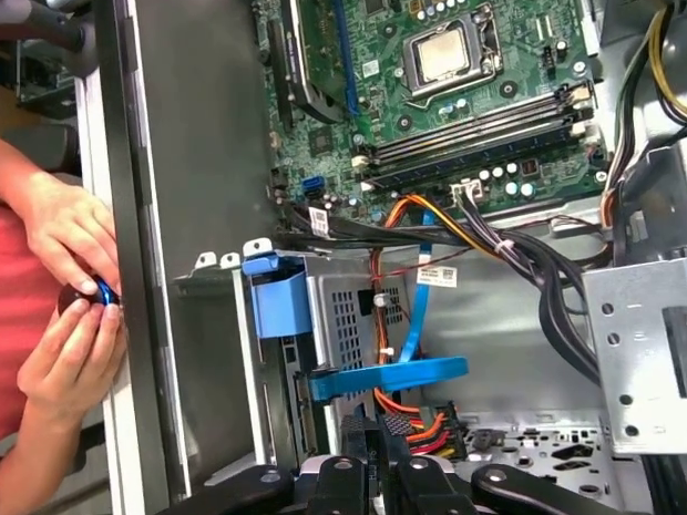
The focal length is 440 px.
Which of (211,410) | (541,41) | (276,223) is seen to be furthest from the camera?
(276,223)

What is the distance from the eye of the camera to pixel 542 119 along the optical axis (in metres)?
0.290

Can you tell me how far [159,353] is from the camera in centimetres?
23.1

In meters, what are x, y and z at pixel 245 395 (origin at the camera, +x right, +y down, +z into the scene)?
(-0.068, 0.096, 0.303)

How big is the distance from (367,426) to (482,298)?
20.8 cm

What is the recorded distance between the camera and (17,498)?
0.523 meters

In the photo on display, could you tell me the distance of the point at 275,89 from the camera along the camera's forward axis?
0.389m

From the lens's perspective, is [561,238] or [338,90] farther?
[338,90]

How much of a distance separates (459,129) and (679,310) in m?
0.208

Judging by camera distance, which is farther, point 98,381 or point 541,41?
point 98,381

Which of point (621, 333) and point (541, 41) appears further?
point (541, 41)

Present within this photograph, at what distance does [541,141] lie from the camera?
10.87 inches

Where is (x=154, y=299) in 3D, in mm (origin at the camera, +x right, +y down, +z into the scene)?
(-101, 23, 235)

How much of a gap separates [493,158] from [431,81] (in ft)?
0.261

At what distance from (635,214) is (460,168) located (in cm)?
11.7

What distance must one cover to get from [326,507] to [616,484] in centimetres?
18.7

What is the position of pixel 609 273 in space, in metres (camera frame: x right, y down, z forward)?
(0.090, 0.005, 0.146)

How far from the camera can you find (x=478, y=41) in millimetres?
311

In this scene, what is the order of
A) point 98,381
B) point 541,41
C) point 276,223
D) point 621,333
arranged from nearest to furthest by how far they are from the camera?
point 621,333, point 541,41, point 276,223, point 98,381

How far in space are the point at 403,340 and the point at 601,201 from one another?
15.3 centimetres

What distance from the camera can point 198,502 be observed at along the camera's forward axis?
95 mm

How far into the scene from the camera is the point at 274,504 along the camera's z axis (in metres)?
0.099

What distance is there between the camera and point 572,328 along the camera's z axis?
192 mm
